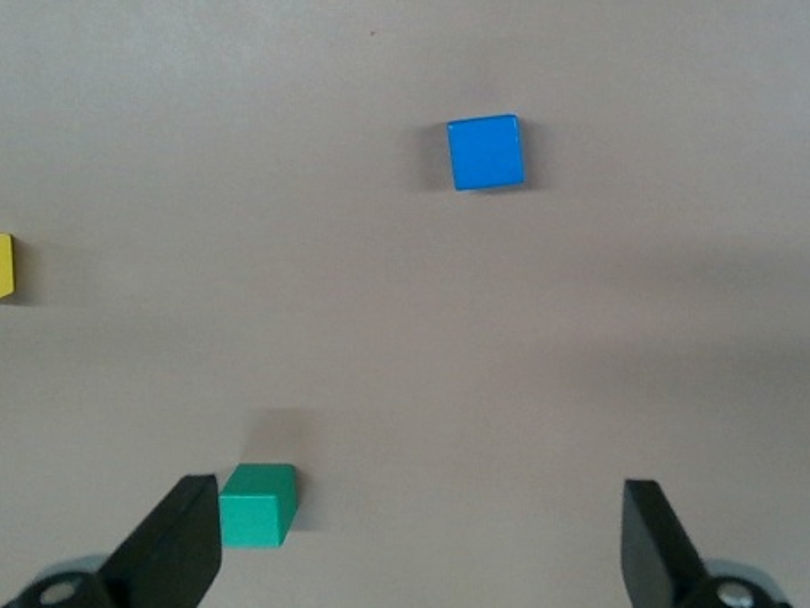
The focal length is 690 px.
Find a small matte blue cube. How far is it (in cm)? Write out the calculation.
Location: (484, 155)
Edges: (450, 156), (523, 149)
Span in pixels = sqrt((523 - 450)**2 + (156 - 149)**2) = 73 px
True span ~ 5.2 cm
Distance = focal length * true span / span in pixels = 690 * 5.2 / 73 = 49.2 cm
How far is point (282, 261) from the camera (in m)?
0.561
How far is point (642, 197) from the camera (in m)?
0.547
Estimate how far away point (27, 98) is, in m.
0.532
